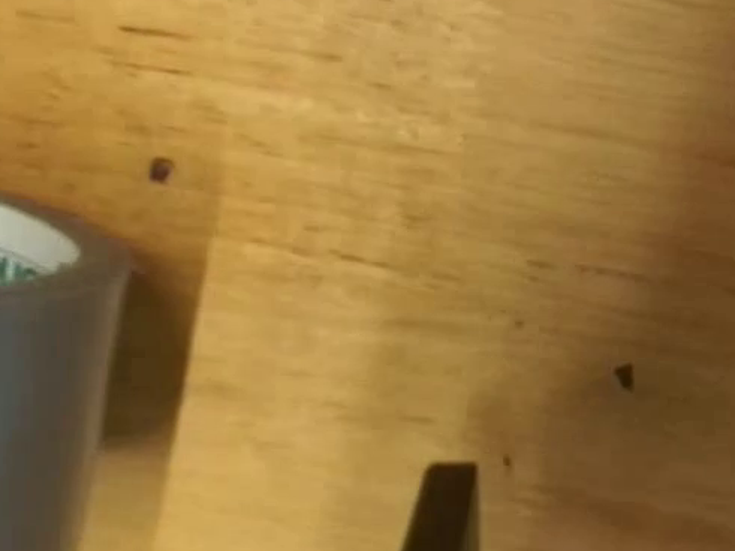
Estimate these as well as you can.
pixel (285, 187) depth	208 mm
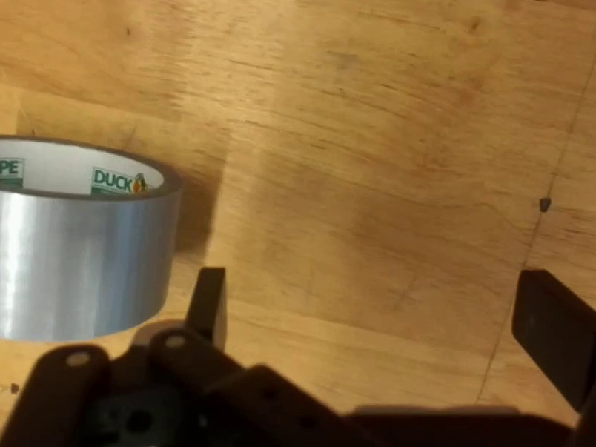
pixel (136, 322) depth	190 mm
